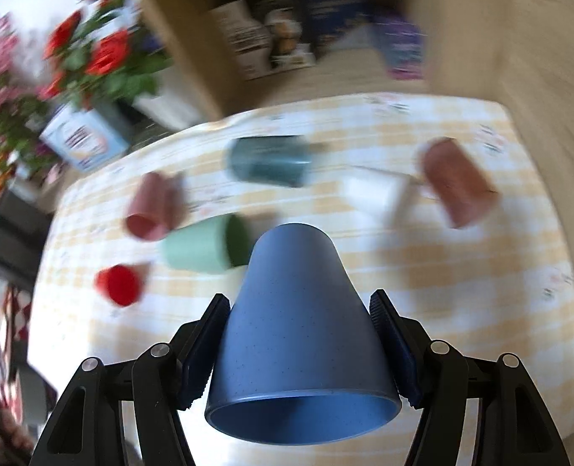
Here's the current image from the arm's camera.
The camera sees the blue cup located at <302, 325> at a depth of 7.9 centimetres.
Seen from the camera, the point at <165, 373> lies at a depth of 6.4 centimetres.
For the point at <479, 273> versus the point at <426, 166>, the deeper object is the point at <426, 166>.
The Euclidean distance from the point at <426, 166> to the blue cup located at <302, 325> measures 28.4 centimetres.
